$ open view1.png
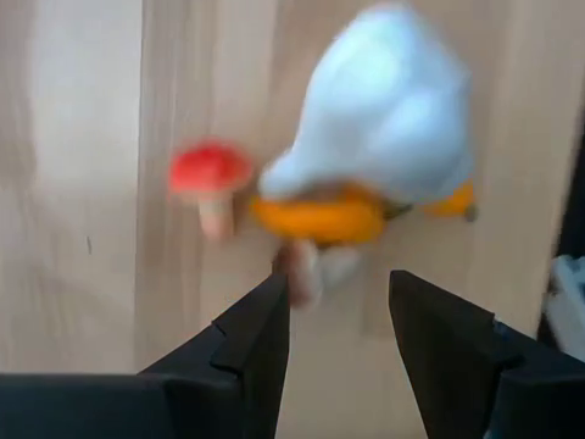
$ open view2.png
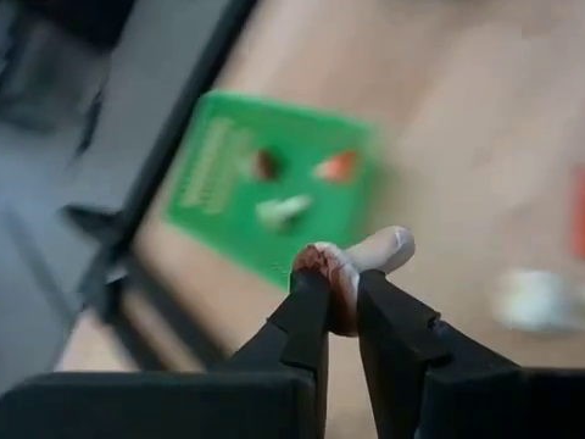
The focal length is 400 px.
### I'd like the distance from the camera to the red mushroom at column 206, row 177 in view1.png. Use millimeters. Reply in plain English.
132 millimeters or so.

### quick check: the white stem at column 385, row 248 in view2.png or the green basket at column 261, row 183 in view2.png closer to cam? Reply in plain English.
The white stem is the nearer one.

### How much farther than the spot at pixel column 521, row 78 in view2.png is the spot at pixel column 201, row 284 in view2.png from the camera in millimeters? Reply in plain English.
The spot at pixel column 201, row 284 in view2.png sits 114 millimeters further back.

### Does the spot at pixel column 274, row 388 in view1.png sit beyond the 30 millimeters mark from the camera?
Yes

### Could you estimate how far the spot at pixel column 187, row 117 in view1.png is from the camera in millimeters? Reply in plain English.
That's 149 millimeters.

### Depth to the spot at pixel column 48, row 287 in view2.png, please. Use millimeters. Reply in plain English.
That's 2059 millimeters.

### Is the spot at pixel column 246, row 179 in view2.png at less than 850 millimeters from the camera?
Yes

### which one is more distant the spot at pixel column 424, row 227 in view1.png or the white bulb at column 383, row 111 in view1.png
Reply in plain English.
The spot at pixel column 424, row 227 in view1.png is more distant.

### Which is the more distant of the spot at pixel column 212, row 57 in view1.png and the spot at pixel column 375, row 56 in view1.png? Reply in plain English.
The spot at pixel column 212, row 57 in view1.png is the more distant one.

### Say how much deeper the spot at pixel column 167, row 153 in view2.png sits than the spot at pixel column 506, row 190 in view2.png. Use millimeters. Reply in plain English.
Approximately 161 millimeters.

